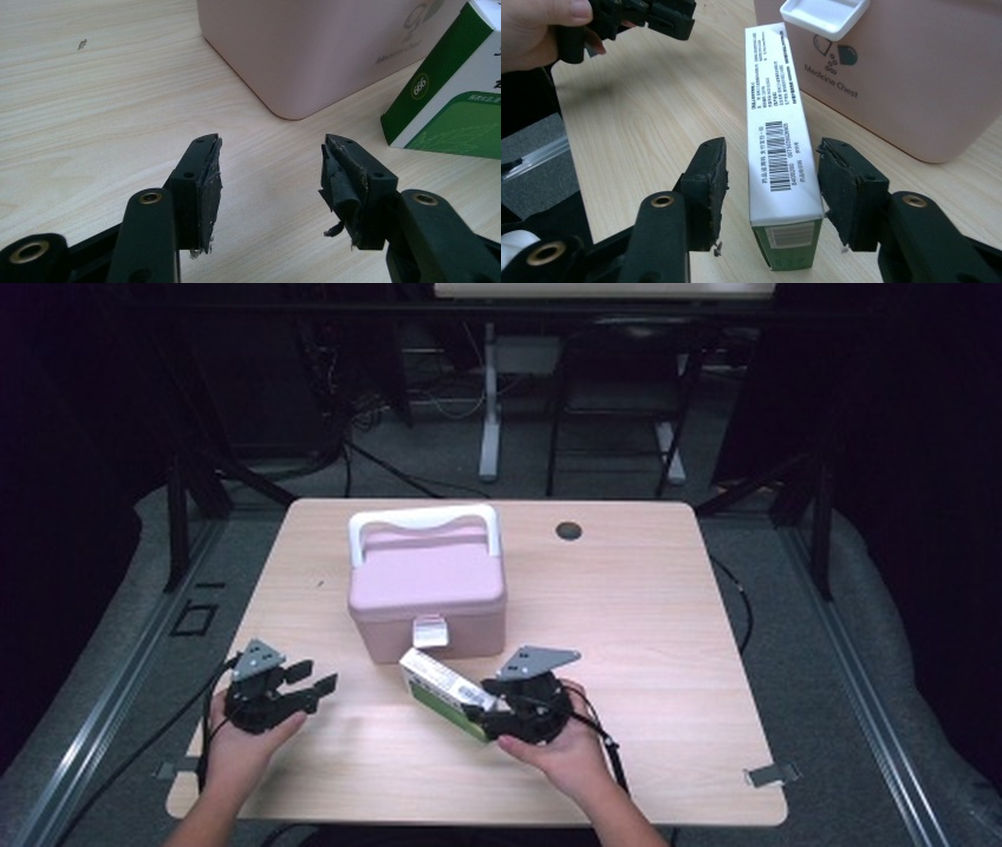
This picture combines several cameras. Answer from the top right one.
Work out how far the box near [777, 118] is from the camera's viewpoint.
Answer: 0.126 m
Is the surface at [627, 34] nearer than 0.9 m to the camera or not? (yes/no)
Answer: Yes
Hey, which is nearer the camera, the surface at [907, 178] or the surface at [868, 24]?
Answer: The surface at [868, 24]
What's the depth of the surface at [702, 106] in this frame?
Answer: 0.271 m
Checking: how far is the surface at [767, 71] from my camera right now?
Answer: 0.148 m
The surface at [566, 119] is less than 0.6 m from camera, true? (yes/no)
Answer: Yes
